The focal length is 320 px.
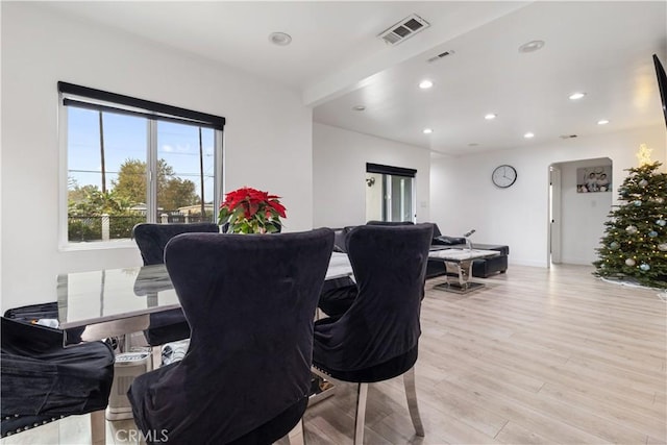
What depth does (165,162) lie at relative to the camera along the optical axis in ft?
10.1

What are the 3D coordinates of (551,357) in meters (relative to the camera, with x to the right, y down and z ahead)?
(1.63, 1.01, 2.35)

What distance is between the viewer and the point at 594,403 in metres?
1.78

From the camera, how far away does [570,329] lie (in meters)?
2.92

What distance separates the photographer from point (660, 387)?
6.37 ft

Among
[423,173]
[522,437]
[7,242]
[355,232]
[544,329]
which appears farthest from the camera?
[423,173]

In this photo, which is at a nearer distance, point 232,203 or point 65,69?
point 232,203

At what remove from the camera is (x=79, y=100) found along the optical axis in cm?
254

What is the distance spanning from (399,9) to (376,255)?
213cm

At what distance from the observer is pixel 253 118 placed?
3518 mm

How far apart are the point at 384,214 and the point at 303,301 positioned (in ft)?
18.9

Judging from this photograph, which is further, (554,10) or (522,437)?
(554,10)

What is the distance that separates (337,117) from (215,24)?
2.51m

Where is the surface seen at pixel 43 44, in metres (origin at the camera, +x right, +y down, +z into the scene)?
(-2.17, -1.33, 2.35)

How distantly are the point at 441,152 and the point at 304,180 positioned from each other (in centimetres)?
487

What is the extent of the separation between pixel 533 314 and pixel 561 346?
0.89m

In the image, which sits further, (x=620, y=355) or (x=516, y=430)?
(x=620, y=355)

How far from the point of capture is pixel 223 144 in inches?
130

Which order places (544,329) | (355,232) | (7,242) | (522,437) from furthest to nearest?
(544,329) > (7,242) > (522,437) > (355,232)

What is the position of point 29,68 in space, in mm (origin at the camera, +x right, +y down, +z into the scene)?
(-2212, -1123, 2295)

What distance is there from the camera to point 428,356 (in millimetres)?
2387

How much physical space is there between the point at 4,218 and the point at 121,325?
2.08 meters

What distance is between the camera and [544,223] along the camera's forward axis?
21.5ft
